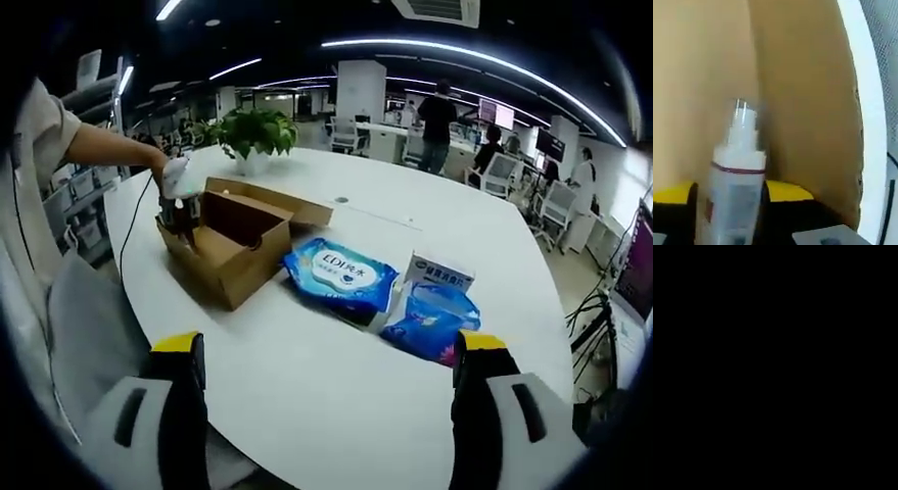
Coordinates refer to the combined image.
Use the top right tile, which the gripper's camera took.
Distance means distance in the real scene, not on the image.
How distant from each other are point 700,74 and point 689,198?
80 mm

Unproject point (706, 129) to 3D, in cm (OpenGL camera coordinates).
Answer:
(-4.4, -0.5, -12.5)

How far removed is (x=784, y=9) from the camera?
0.095m

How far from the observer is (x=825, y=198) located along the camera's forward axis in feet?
0.295

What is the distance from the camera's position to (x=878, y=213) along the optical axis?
0.676ft

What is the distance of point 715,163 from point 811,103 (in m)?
0.061

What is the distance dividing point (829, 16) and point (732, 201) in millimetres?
100

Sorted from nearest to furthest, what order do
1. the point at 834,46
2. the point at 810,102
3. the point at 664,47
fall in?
1. the point at 834,46
2. the point at 810,102
3. the point at 664,47

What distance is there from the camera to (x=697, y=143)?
12.3cm

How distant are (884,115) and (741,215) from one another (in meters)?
0.185

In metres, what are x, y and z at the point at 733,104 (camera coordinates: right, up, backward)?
(-0.028, 0.012, -0.133)

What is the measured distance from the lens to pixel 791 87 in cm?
10.3

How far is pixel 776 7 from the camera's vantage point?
101 mm

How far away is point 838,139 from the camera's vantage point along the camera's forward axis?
0.250ft

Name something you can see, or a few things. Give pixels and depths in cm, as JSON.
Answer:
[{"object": "small white bottle", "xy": [730, 200], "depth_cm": 10.2}]

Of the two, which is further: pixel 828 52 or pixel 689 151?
pixel 689 151

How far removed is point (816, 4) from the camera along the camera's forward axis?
0.072 metres

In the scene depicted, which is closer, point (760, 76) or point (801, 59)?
point (801, 59)
